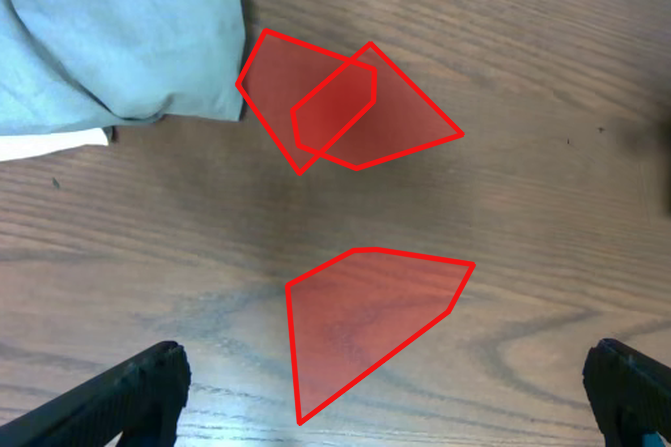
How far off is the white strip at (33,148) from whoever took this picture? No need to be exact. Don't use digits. twenty-seven centimetres
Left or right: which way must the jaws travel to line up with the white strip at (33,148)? left
